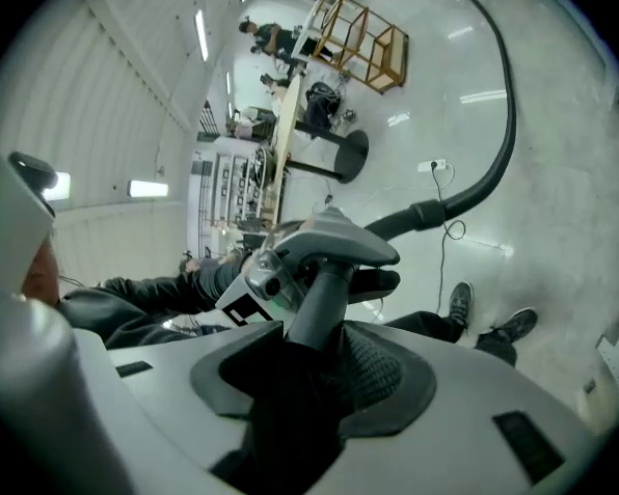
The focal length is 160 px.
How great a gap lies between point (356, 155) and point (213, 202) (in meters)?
3.850

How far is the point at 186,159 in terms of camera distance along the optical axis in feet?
10.640

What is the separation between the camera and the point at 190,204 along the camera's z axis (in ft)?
12.097

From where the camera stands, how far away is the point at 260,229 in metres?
3.011

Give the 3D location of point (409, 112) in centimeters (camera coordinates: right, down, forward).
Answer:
(72.7, -97.9, 80.7)

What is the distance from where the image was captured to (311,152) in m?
2.489

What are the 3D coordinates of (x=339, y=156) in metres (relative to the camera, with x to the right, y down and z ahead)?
(0.347, -1.075, 1.676)

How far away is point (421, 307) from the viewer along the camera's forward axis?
0.787 meters

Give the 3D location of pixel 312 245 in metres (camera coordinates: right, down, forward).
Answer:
(0.002, -0.002, 0.144)

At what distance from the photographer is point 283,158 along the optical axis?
946mm

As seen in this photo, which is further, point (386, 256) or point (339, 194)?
point (339, 194)

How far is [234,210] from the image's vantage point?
3930 mm

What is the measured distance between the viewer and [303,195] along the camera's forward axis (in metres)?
2.719

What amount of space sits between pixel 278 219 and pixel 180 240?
2.821 meters

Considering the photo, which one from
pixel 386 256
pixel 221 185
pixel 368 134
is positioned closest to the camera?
pixel 386 256

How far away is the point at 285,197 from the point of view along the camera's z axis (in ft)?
13.029

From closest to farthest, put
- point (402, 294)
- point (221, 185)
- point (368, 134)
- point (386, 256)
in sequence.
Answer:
1. point (386, 256)
2. point (402, 294)
3. point (368, 134)
4. point (221, 185)

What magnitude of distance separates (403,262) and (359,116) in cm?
151.6

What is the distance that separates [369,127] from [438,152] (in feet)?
2.635

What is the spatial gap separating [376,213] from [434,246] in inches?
20.84

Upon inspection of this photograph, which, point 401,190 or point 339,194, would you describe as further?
point 339,194

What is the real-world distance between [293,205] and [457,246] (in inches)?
116.67

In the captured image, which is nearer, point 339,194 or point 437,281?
point 437,281
